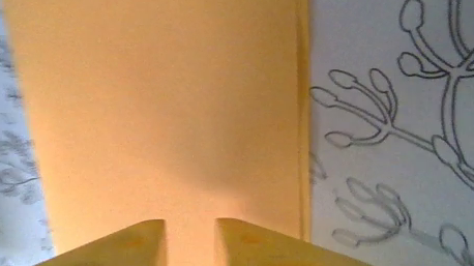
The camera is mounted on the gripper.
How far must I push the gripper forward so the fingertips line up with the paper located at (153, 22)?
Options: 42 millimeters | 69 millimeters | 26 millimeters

26 millimeters

